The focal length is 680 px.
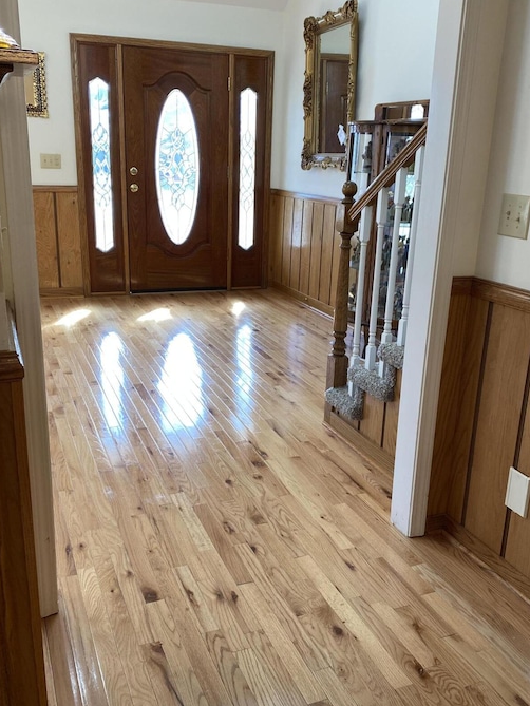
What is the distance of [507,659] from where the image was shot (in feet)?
5.88

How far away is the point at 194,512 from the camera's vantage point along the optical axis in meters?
2.48

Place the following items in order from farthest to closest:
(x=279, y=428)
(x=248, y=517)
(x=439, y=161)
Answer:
(x=279, y=428) > (x=248, y=517) > (x=439, y=161)

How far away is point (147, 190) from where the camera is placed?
5.66m

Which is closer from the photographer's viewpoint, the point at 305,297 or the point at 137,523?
the point at 137,523

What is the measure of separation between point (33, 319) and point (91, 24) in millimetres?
4337

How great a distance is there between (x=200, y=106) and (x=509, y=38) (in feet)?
13.4

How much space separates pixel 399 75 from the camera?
161 inches

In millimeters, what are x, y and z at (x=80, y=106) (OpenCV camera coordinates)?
(-1420, -1905, 5323)

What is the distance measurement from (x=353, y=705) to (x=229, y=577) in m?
0.60

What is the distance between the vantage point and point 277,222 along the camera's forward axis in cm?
604

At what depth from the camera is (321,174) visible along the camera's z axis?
17.0 feet

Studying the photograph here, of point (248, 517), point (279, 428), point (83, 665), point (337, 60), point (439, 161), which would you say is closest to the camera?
point (83, 665)

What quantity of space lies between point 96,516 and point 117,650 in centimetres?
72

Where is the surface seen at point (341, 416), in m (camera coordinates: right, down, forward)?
(0.36, 0.29, 3.16)

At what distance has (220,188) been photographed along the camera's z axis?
19.3ft

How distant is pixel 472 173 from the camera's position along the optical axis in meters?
2.06

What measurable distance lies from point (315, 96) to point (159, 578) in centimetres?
407

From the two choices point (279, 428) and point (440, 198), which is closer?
point (440, 198)

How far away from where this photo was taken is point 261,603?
1994mm

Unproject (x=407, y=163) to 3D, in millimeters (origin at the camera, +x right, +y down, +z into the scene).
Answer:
(523, -698, 2511)

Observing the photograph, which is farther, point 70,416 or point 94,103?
point 94,103

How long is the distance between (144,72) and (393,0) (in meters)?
2.15
